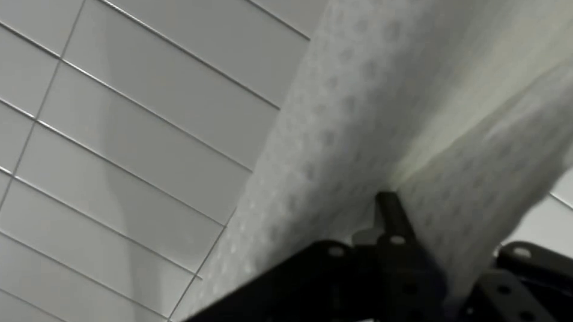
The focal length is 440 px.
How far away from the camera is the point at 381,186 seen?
0.557 ft

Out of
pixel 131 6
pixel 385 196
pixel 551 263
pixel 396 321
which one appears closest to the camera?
pixel 396 321

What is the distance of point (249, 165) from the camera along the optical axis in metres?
0.435

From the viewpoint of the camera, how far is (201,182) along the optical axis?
0.445 meters

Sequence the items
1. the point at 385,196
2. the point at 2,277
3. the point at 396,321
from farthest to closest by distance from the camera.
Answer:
the point at 2,277 → the point at 385,196 → the point at 396,321

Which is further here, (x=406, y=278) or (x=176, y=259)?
(x=176, y=259)

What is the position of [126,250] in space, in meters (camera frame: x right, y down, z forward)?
(-0.168, 0.095, 0.477)

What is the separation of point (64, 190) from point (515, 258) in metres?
0.454

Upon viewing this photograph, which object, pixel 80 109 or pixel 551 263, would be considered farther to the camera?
pixel 80 109

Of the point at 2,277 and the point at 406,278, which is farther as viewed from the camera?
the point at 2,277

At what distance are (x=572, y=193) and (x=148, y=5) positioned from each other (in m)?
0.431

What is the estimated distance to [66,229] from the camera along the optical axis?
0.479 m

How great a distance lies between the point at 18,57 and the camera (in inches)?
17.30

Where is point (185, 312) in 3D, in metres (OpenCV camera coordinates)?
(-0.110, 0.166, 0.488)

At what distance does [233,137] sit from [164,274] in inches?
6.75

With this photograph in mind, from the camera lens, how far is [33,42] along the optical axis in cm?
43.5

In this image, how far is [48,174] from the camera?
46.5 centimetres

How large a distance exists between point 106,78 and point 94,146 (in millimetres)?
69

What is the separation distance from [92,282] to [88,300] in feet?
0.079

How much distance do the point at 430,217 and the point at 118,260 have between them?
1.372 ft

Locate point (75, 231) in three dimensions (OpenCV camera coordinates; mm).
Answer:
(-220, 75, 478)

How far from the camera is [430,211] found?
0.141m

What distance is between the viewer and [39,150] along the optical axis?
45.9cm
